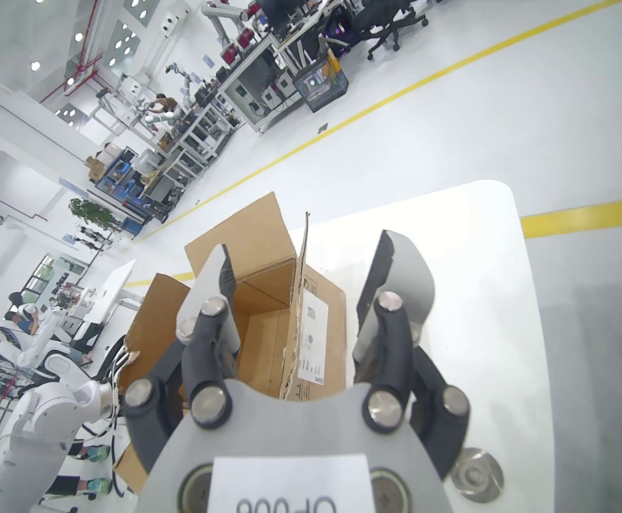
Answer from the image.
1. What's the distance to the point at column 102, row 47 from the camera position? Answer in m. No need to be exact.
4.8 metres.
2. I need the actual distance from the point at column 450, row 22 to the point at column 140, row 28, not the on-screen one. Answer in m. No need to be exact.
6.0 metres.
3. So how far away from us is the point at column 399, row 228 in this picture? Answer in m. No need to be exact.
0.5 metres.
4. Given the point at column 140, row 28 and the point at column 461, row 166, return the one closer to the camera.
The point at column 461, row 166.
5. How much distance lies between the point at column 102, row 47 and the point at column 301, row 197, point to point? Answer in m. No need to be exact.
6.7 metres.
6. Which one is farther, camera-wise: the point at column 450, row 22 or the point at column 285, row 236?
The point at column 450, row 22.
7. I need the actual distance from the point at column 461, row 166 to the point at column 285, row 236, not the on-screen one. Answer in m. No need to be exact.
1.3 metres.
